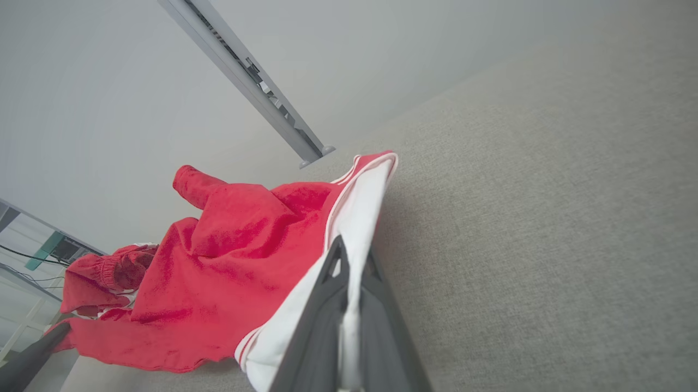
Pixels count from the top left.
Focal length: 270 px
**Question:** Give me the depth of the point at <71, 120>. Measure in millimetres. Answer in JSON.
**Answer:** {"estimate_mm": 600}

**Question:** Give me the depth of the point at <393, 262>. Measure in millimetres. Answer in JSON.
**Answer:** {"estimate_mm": 195}

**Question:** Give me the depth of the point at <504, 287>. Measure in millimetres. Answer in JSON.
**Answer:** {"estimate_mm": 146}

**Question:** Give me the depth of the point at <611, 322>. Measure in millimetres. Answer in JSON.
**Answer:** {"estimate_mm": 113}

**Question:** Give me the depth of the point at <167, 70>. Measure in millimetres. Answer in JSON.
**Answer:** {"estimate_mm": 550}

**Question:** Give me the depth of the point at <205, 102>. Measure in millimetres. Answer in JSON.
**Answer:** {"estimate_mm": 605}

